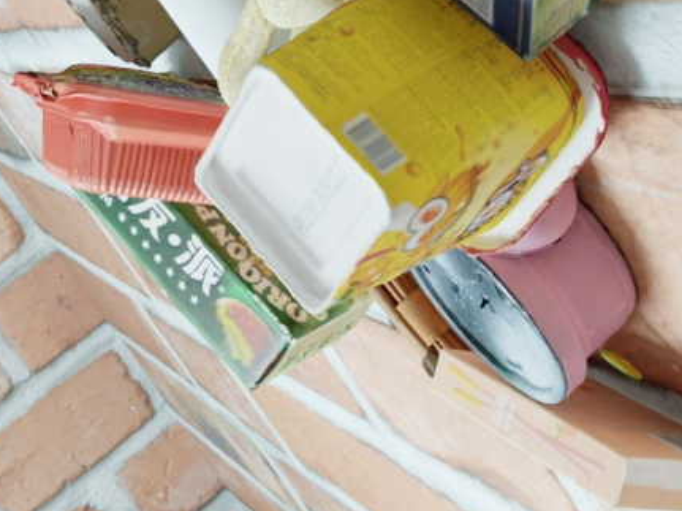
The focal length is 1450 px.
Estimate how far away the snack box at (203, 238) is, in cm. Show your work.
Opposite edges: (70, 67), (324, 349)
Real size ≈ 27.1 cm
Apparent size = √((324 - 70)² + (349 - 67)²) = 380 px
Distance from the camera = focal length · real size / apparent size = 1450 · 27.1 / 380 = 103.4 cm
